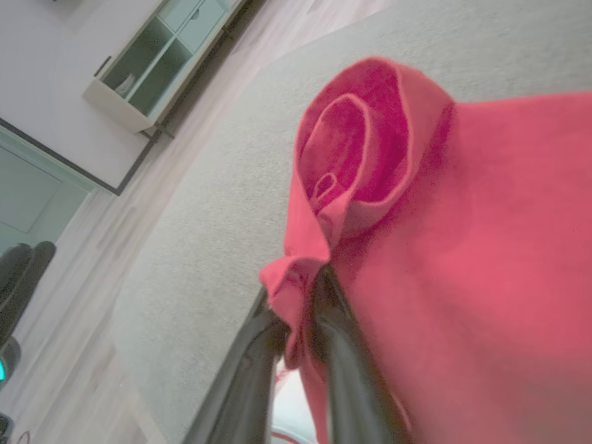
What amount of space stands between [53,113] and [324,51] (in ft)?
6.938

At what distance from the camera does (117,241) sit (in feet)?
5.616

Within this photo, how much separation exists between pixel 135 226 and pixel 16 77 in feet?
3.428

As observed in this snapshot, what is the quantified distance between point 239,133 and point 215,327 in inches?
9.70

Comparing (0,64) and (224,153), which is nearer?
(224,153)

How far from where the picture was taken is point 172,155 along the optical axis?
1882 millimetres

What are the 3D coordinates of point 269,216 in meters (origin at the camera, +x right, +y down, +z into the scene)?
(-0.021, -0.004, 0.244)

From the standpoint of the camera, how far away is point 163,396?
9.61 inches

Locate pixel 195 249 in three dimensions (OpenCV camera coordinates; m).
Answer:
(-0.100, 0.028, 0.302)

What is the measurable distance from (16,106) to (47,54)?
34.5 centimetres

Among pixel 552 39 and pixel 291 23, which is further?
pixel 291 23

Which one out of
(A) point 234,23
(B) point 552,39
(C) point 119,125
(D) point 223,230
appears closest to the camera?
(B) point 552,39

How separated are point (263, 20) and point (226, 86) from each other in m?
0.669

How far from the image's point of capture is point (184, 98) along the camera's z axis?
2.377 meters

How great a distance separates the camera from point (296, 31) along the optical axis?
1.615 metres

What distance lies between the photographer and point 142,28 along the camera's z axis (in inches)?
73.55

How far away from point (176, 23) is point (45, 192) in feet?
4.698

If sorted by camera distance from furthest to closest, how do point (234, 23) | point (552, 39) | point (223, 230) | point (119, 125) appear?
1. point (234, 23)
2. point (119, 125)
3. point (223, 230)
4. point (552, 39)

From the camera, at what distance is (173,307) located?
28.5 centimetres

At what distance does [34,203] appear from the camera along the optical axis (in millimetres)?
2039

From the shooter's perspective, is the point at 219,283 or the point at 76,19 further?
the point at 76,19

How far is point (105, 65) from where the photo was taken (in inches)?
73.46

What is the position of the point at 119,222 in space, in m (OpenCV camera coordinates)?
(-1.095, 0.003, 1.883)
